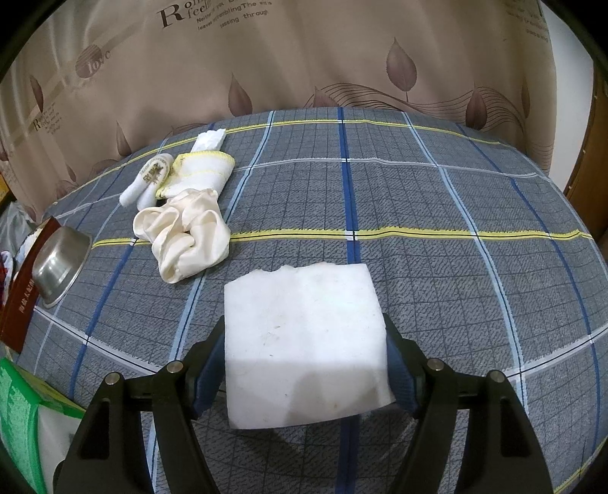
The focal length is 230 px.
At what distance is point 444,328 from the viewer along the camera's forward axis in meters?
0.11

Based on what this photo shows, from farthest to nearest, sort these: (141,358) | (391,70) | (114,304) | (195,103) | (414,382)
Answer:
1. (195,103)
2. (391,70)
3. (114,304)
4. (141,358)
5. (414,382)

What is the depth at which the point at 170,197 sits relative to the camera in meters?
0.20

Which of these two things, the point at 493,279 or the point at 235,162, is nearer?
the point at 493,279

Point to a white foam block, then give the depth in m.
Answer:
(304,342), 0.092 m

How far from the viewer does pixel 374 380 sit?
0.08 metres

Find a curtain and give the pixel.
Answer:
[304,57]

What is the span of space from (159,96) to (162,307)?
39.1cm

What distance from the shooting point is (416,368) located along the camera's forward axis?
2.73 inches

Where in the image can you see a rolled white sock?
(150,178)

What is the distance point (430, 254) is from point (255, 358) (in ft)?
0.42

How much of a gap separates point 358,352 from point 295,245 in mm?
92

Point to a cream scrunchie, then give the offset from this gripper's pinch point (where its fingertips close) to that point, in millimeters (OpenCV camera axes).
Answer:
(186, 231), offset (-85, -55, 25)

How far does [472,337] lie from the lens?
0.10 m

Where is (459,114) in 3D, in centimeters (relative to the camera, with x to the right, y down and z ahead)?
(27.8, -25.4, 28.6)

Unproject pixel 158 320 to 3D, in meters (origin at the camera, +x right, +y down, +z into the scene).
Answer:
(-0.100, 0.043, 0.135)

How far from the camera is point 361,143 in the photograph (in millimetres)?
252

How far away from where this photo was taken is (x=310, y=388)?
0.265 ft

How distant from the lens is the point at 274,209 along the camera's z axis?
0.19 m

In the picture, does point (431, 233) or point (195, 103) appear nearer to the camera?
point (431, 233)

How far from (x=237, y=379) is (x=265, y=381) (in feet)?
0.04
